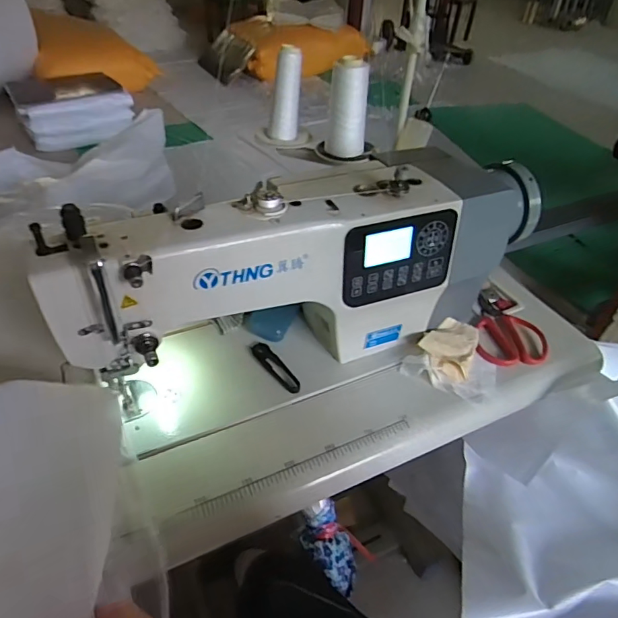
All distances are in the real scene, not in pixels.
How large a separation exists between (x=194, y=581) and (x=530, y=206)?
3.088 ft

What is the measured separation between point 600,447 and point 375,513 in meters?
0.699

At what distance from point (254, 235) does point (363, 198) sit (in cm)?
14.1

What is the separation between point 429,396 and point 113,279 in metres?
0.405

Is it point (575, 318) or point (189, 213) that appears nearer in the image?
point (189, 213)

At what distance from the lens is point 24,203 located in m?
1.601

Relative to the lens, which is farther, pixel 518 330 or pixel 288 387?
pixel 518 330

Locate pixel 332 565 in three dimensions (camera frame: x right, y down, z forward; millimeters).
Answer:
(33, 364, 683)

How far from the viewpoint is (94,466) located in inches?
19.61

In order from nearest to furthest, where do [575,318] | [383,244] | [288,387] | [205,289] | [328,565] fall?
1. [205,289]
2. [383,244]
3. [288,387]
4. [328,565]
5. [575,318]

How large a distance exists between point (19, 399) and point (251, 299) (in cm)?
26.9

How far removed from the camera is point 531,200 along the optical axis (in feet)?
2.100

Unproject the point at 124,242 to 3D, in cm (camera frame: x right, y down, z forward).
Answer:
(-17.3, -6.2, 45.1)

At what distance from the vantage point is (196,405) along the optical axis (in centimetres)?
60.2

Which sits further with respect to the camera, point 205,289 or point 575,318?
point 575,318

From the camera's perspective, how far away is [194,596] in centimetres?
98.0

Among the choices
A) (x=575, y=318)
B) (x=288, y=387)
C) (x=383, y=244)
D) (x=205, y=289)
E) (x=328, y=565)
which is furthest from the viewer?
(x=575, y=318)

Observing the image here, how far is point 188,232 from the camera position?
47.8cm

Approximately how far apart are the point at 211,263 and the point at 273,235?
70 millimetres

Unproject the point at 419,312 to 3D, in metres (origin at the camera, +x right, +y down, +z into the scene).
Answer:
(0.158, 0.005, 0.689)

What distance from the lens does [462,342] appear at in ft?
2.255

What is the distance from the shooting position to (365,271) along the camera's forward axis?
554mm

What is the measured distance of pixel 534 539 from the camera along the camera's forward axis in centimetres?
67.5
